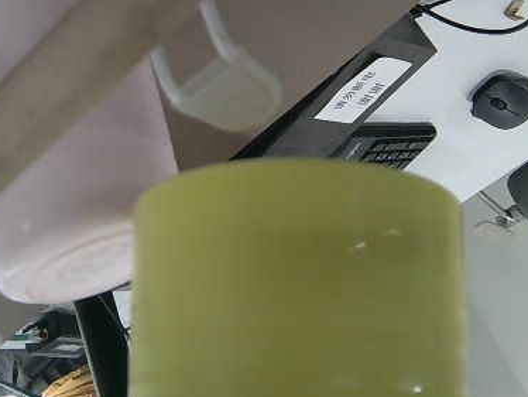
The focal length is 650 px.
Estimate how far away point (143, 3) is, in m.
0.093
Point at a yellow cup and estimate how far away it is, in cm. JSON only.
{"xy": [300, 320], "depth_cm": 11.0}
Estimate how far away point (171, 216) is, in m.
0.127
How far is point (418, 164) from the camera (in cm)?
88.1
